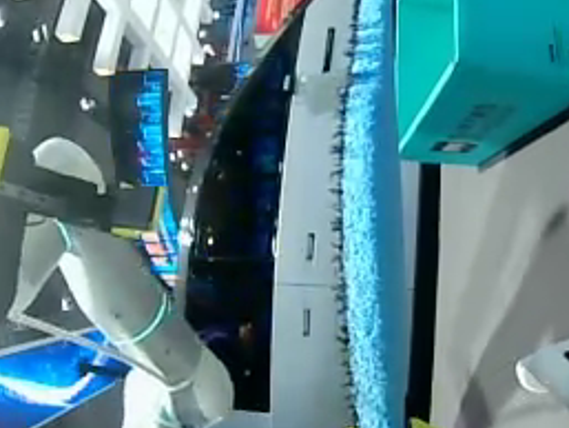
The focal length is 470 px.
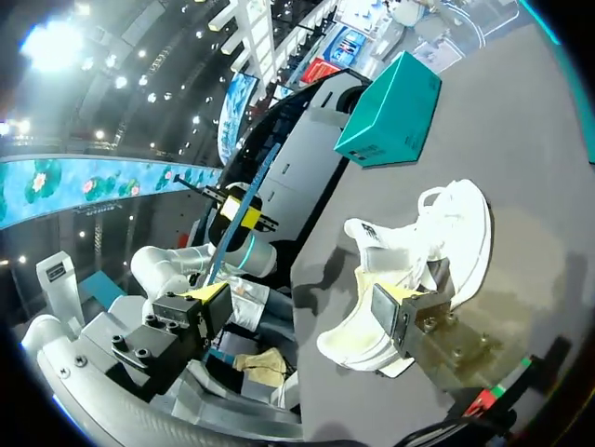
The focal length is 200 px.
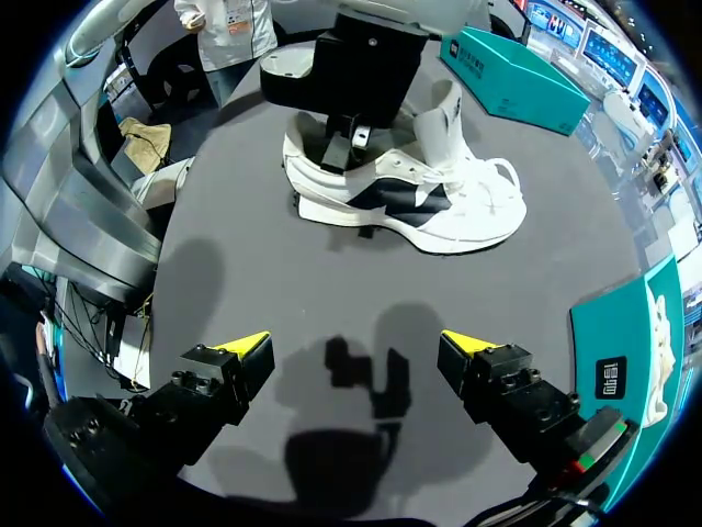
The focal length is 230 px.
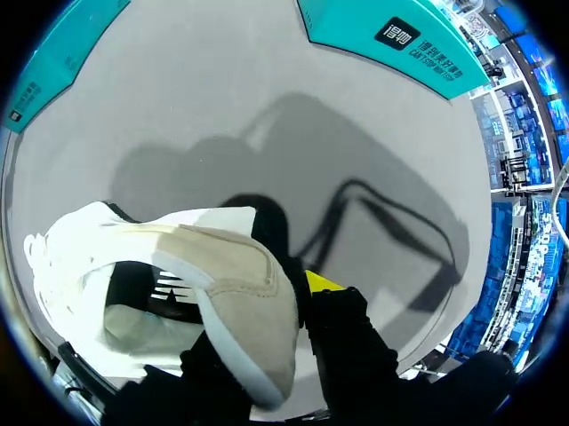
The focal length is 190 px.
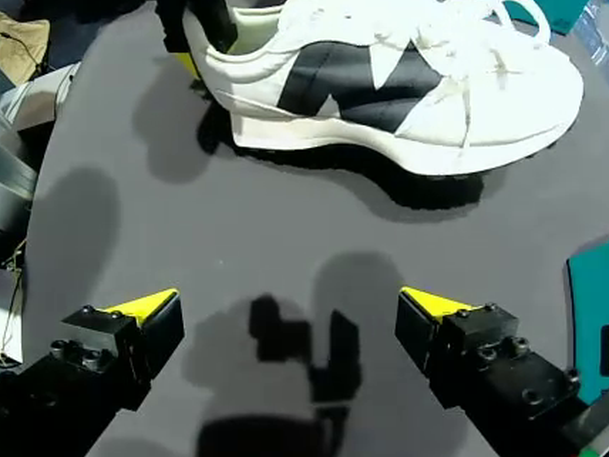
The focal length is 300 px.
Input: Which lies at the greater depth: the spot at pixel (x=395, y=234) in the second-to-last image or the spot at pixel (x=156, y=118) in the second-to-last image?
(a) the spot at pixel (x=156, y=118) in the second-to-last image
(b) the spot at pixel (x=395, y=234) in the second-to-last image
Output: b
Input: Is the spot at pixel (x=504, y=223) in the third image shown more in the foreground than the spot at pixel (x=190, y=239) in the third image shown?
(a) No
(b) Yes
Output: b
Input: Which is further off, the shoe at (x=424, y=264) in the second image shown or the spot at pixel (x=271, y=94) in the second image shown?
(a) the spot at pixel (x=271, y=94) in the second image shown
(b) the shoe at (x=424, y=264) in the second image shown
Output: a
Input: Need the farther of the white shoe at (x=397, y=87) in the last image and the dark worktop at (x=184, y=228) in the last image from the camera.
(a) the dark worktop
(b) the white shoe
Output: a
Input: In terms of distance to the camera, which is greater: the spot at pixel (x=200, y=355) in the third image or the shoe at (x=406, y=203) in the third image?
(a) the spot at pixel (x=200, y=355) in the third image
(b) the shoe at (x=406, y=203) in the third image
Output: b
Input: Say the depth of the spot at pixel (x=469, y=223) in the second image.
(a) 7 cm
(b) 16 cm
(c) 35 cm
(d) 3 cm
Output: b
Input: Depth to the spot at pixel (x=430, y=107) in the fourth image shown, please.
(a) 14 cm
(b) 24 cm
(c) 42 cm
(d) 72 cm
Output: b
